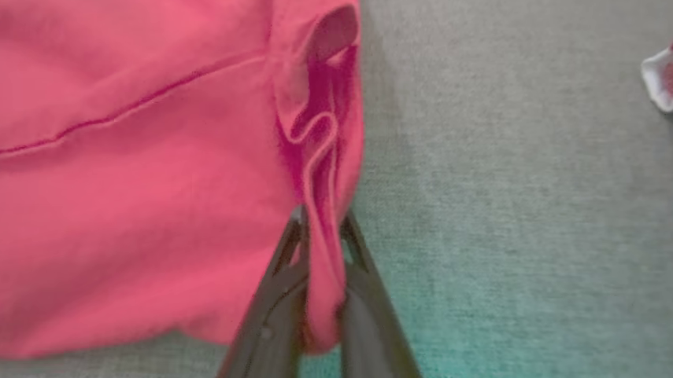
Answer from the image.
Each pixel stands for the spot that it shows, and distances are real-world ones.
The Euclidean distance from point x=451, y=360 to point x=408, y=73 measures 11 centimetres.
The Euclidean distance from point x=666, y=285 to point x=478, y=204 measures 6 centimetres.
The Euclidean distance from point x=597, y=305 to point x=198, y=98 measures 14 centimetres.
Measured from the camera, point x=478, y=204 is 13 centimetres away.
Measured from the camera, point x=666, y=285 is 12 centimetres away.
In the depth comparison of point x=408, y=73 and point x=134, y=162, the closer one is point x=134, y=162.
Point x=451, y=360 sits 11 centimetres from the camera.
